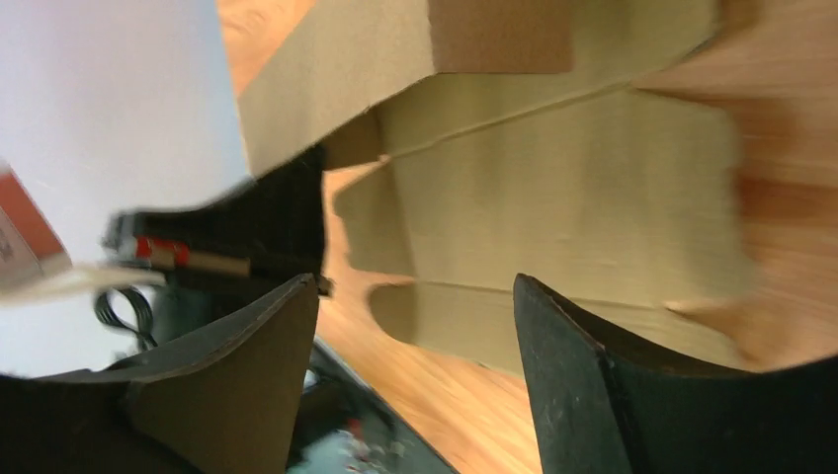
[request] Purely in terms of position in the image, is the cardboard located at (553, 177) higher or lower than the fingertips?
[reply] higher
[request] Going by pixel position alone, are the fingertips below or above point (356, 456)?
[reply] above
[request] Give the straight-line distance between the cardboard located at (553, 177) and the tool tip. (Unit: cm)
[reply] 9.8
